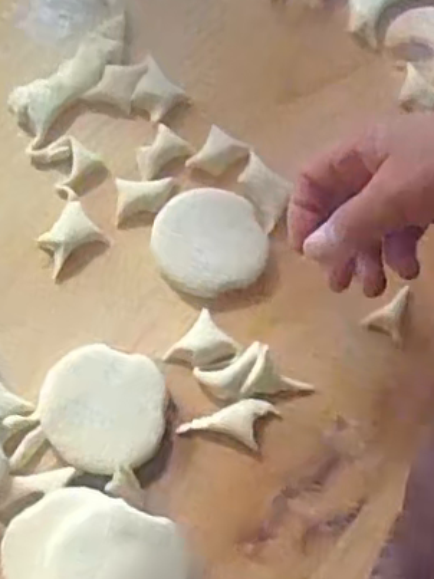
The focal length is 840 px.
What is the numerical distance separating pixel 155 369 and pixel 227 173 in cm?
14.9

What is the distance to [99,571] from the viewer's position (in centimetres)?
44.6

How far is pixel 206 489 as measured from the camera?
49.6 centimetres

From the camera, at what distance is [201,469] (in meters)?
0.499

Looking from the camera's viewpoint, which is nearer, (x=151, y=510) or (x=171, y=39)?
(x=151, y=510)

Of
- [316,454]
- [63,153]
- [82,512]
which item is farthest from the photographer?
[63,153]

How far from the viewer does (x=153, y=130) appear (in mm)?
577

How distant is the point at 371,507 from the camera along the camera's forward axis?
0.505 m

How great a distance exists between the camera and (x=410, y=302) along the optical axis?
538 millimetres

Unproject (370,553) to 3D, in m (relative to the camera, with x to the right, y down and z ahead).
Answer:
(0.083, 0.145, 0.494)

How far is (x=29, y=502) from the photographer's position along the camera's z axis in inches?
18.79

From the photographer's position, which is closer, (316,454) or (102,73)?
(316,454)

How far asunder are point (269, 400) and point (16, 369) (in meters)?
0.153

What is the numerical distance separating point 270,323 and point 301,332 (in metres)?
0.019

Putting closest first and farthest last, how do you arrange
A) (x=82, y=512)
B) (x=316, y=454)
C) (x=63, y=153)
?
(x=82, y=512), (x=316, y=454), (x=63, y=153)

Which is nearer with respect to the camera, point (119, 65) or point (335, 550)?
point (335, 550)

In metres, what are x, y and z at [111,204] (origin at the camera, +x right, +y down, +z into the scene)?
(-0.070, -0.056, 0.551)

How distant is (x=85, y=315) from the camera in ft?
1.733

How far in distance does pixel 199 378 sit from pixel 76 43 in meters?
0.260

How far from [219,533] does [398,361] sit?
0.152 m

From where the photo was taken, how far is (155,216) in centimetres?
54.6

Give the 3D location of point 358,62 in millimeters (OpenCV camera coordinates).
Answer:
(105, -168, 622)

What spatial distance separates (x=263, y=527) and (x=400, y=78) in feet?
1.081
